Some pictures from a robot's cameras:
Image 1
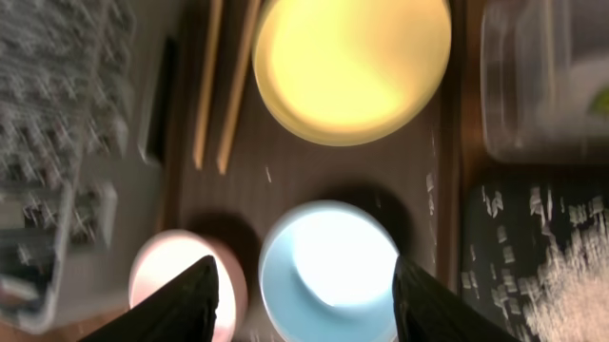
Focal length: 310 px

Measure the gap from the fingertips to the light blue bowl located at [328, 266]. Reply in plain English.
The Euclidean distance from the gripper fingertips to the light blue bowl located at [328, 266] is 20.8 cm.
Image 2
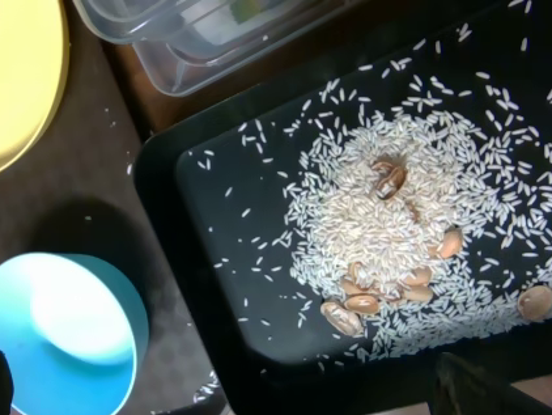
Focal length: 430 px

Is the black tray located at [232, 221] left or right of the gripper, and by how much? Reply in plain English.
The off-center distance of the black tray located at [232, 221] from the gripper centerline is 1.0 cm to the right.
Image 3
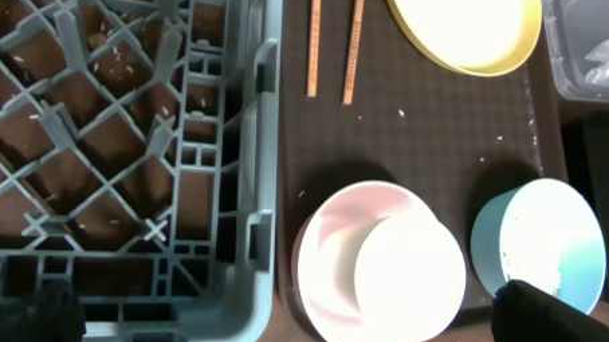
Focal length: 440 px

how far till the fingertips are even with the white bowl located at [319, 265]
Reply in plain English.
In the pointing direction, the distance still to close between the jaws and the white bowl located at [319, 265] is 14.8 cm.
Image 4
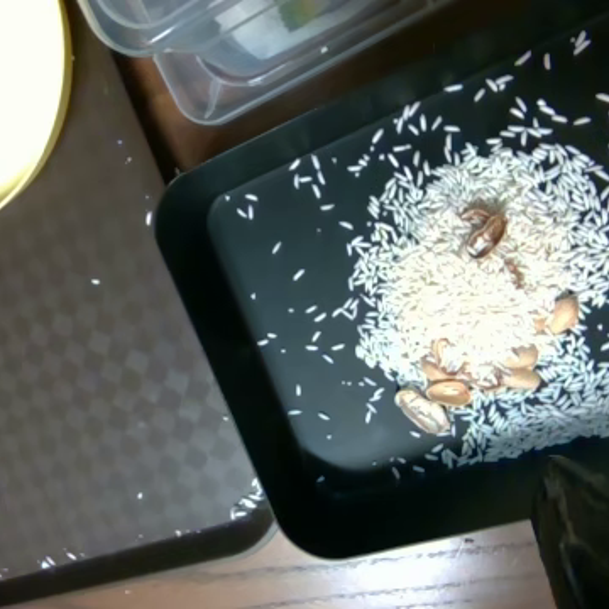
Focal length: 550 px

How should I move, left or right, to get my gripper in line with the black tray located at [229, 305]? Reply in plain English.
In this image, the black tray located at [229, 305] sits on the gripper's left.
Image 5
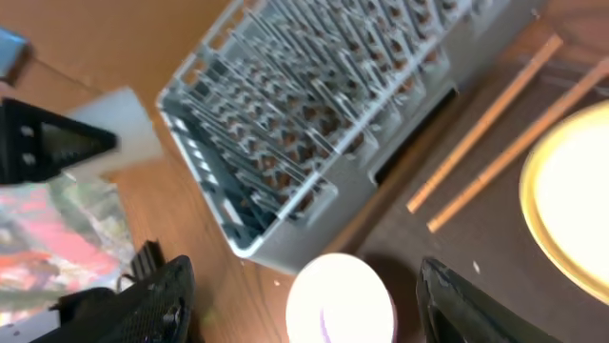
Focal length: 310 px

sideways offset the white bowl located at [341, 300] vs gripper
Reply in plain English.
To line the gripper up with the white bowl located at [341, 300], it needs to move 4.5 cm to the right.
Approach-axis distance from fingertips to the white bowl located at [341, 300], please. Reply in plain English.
Projected onto the approach axis, the distance from the fingertips to the white bowl located at [341, 300] comes to 18.7 cm.
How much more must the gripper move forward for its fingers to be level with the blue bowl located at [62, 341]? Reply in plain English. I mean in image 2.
Depth-wise, along the approach, the blue bowl located at [62, 341] lies in front of the fingers by 18.6 cm.
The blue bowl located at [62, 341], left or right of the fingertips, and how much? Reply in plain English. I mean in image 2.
The side-to-side move that centers the gripper on the blue bowl located at [62, 341] is 11.7 cm to the left.
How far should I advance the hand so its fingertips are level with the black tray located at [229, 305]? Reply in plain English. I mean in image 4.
The approach-axis offset between the TCP and the black tray located at [229, 305] is 18.1 cm.
